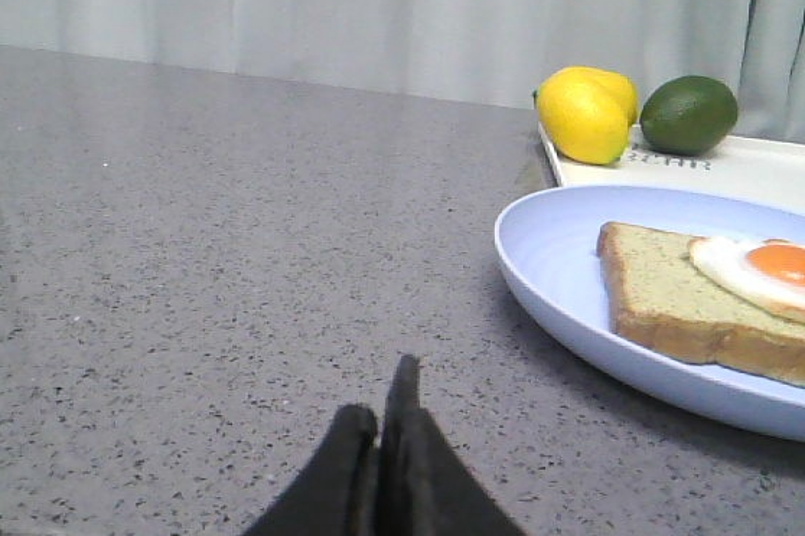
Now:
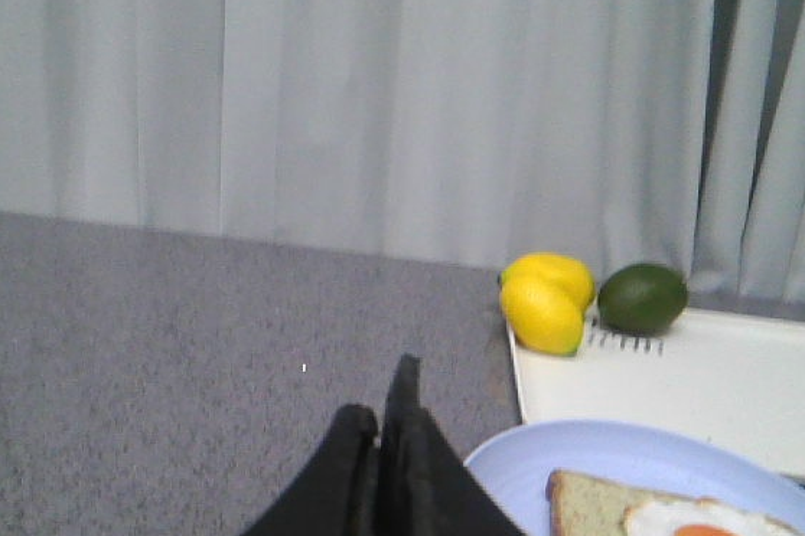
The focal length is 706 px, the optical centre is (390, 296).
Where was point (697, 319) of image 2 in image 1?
[743, 145]
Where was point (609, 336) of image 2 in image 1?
[652, 156]
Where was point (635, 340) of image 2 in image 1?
[680, 160]
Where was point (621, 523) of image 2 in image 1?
[684, 256]
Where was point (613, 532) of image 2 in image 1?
[677, 262]
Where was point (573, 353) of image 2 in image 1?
[616, 163]
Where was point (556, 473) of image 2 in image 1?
[609, 224]
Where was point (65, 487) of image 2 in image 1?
[76, 231]
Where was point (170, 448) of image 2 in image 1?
[189, 211]
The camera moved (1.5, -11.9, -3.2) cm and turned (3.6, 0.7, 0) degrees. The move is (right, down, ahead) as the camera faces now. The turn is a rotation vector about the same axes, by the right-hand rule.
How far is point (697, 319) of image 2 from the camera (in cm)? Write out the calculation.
Match in image 1: (743, 145)
Lens distortion: small
Without the rotation = (743, 145) rotated by (-3.6, -0.7, 0) degrees = (728, 192)
Disparity in y = 192 - 319 = -127 px
Pixels from centre = 192 - 296 = -104 px
Depth = (focal length * move down - pixels from centre * move ahead) / disparity = (706 * (-11.9) - (-104) * (-3.2)) / (-127) = (-8401.4 - 332.8) / (-127) = -8734.2 / (-127) = 68.8 cm
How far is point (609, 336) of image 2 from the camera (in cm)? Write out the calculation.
Match in image 1: (652, 156)
Lens distortion: small
Without the rotation = (652, 156) rotated by (-3.6, -0.7, 0) degrees = (640, 202)
Disparity in y = 202 - 336 = -134 px
Pixels from centre = 202 - 296 = -94 px
Depth = (focal length * move down - pixels from centre * move ahead) / disparity = (706 * (-11.9) - (-94) * (-3.2)) / (-134) = (-8401.4 - 300.8) / (-134) = -8702.2 / (-134) = 64.9 cm
